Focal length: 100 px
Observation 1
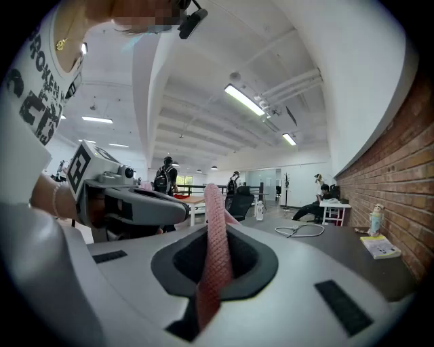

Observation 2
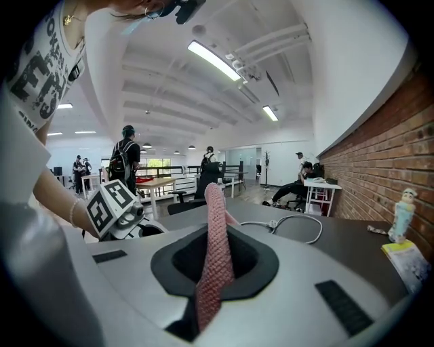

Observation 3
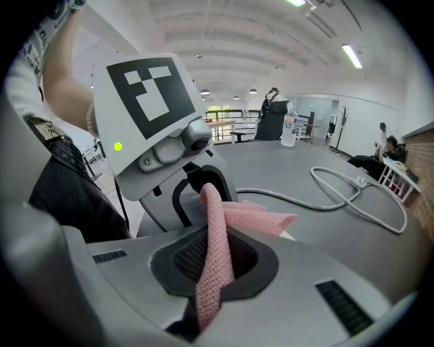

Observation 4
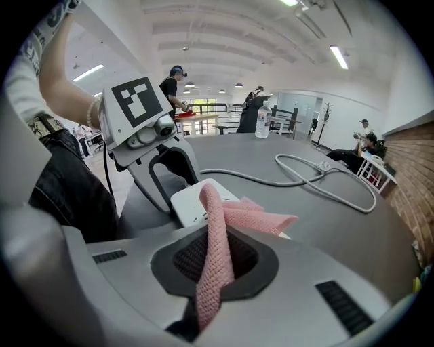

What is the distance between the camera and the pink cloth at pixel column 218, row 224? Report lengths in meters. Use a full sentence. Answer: The pink cloth at pixel column 218, row 224 has a depth from the camera of 0.09 meters.
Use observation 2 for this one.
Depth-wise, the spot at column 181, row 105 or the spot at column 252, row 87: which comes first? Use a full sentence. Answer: Of the spot at column 181, row 105 and the spot at column 252, row 87, nearest the camera position is the spot at column 252, row 87.
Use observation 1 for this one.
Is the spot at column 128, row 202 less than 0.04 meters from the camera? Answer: no
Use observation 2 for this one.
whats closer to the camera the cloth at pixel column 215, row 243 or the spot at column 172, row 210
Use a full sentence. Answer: Of the cloth at pixel column 215, row 243 and the spot at column 172, row 210, the shallower in depth is the cloth at pixel column 215, row 243.
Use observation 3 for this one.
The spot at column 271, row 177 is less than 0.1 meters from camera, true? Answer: no
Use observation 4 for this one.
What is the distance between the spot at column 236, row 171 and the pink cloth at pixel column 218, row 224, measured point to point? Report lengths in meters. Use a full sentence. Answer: Measured in 3D, the distance from the spot at column 236, row 171 to the pink cloth at pixel column 218, row 224 is 0.20 meters.
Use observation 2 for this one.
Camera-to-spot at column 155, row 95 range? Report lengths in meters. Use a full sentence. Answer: Looking through the camera, the spot at column 155, row 95 is about 2.61 meters away.
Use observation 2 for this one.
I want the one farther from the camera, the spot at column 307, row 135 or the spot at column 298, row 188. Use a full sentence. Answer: Measured from the camera, the farther of the spot at column 307, row 135 and the spot at column 298, row 188 is the spot at column 307, row 135.
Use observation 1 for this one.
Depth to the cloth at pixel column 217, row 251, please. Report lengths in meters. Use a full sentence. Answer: The estimated depth of the cloth at pixel column 217, row 251 from the camera is 0.07 meters.
